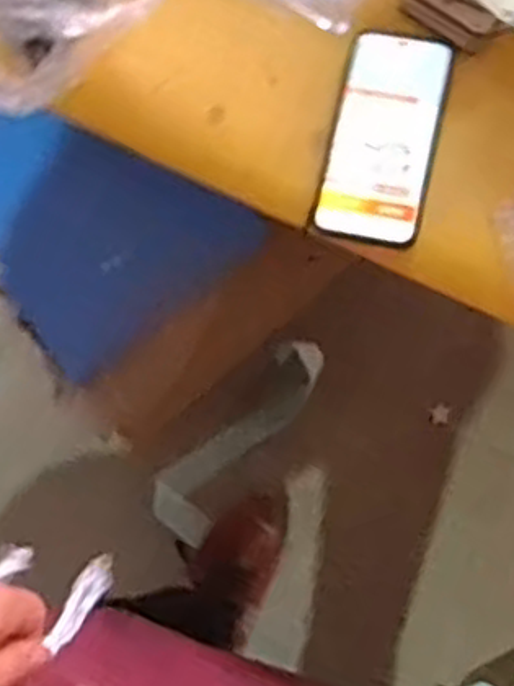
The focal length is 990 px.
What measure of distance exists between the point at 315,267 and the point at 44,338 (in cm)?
30.2

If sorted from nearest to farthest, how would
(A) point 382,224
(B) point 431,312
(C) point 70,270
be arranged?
(A) point 382,224
(C) point 70,270
(B) point 431,312

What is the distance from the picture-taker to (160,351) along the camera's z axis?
1129 millimetres

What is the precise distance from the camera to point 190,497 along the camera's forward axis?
1.402 metres

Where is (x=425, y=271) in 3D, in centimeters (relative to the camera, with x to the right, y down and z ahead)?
(12.0, -5.0, 69.5)

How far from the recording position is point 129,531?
1.384 metres

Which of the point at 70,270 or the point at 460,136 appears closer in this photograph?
the point at 460,136

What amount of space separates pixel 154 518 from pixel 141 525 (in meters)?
0.018

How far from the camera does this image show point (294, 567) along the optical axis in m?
1.384

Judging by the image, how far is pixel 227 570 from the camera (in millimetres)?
1297

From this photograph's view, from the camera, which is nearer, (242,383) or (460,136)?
(460,136)

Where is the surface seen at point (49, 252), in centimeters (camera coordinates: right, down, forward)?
(-22.0, -9.9, 109.4)

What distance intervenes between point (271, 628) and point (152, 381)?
0.425 m

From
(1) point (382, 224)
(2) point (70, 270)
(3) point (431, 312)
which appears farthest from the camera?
(3) point (431, 312)

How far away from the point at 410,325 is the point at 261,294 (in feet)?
1.071

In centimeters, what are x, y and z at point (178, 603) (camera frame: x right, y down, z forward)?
(-9.2, 31.8, 129.4)

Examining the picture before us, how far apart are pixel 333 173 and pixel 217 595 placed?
2.411 feet

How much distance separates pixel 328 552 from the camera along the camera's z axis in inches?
54.40

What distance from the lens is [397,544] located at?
4.458 ft

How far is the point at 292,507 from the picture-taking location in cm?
139.5

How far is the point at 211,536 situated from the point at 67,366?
0.335 metres

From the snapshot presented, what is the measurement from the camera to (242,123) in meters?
0.740

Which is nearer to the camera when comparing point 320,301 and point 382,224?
point 382,224
